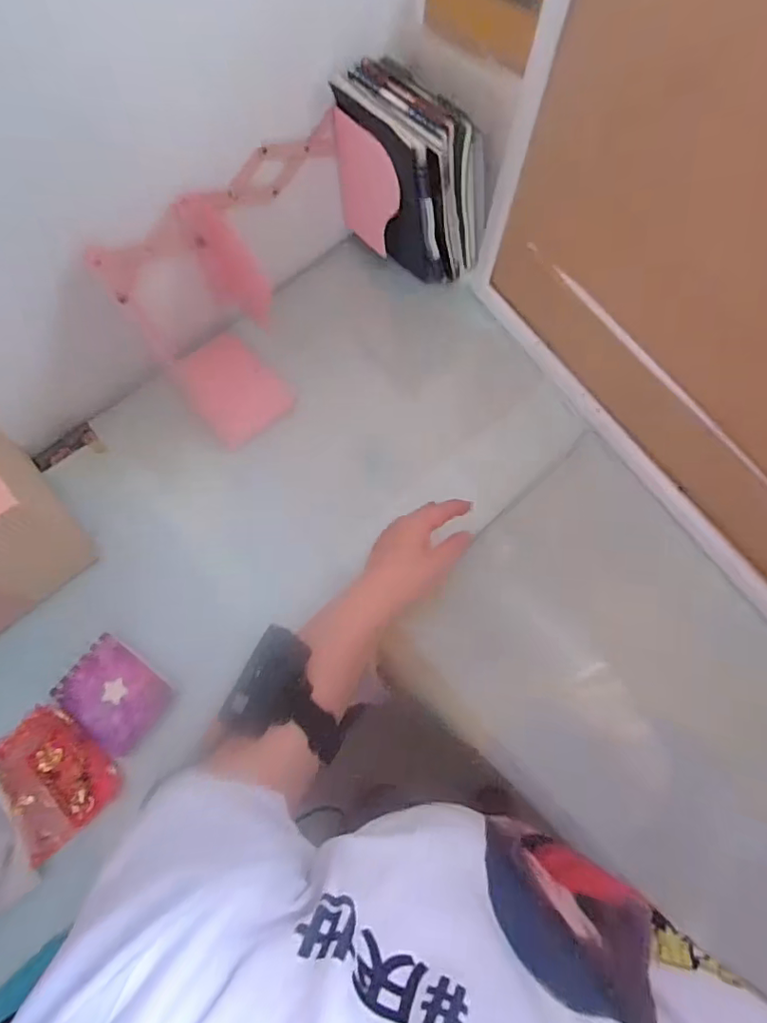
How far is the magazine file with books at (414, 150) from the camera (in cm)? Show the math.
Endpoints: (400, 63), (425, 283)
Actual span ≈ 26.9 cm
Apparent span = √((425 − 400)² + (283 − 63)²) = 221 px
Focal length ≈ 530 px
Distance = focal length × actual span ÷ apparent span = 530 × 26.9 ÷ 221 = 64.5 cm
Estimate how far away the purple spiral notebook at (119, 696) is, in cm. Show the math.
Endpoints: (75, 663), (150, 733)
Actual span ≈ 10.2 cm
Apparent span = √((150 − 75)² + (733 − 663)²) = 103 px
Distance = focal length × actual span ÷ apparent span = 530 × 10.2 ÷ 103 = 52.5 cm
